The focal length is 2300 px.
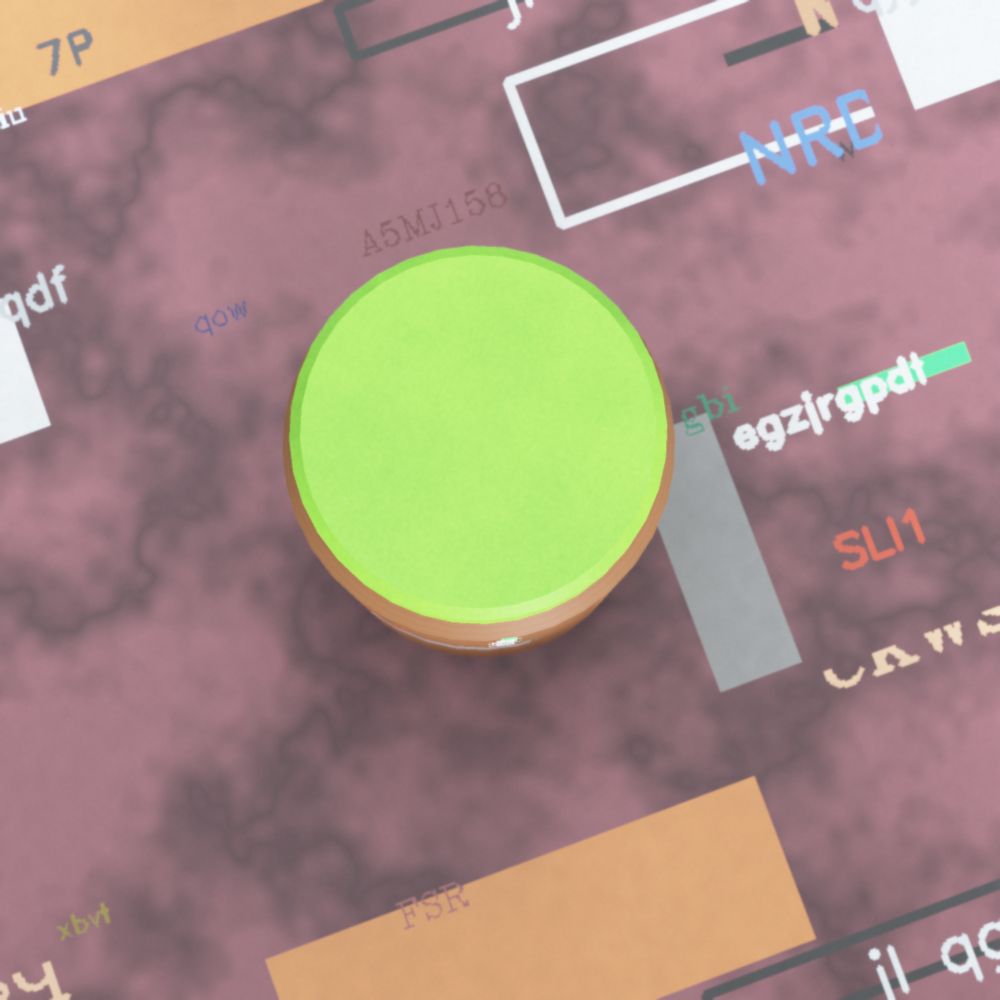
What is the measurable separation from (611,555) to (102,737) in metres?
0.173

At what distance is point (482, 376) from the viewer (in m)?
0.397

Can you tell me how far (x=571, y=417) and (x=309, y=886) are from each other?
168 mm

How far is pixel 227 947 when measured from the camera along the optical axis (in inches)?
20.37

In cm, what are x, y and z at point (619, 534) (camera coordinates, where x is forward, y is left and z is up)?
(39.5, -2.0, -0.6)

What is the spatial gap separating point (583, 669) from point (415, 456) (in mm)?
140

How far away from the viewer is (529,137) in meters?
0.535

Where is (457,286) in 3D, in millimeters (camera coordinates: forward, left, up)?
(399, 7, 37)

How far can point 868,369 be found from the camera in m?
0.530

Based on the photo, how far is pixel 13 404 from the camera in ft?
1.735

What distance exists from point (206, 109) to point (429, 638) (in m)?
0.162

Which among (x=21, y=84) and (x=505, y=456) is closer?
(x=505, y=456)

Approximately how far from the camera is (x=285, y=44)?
0.537 m

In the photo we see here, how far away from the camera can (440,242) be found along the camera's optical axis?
20.98 inches

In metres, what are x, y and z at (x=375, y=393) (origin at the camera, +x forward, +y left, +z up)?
(0.397, 0.021, 0.018)

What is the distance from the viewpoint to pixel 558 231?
53.3 cm

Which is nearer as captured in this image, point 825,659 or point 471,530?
point 471,530

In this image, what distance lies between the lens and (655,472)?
396 mm

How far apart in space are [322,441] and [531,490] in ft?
0.121

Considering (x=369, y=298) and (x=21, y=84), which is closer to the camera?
(x=369, y=298)
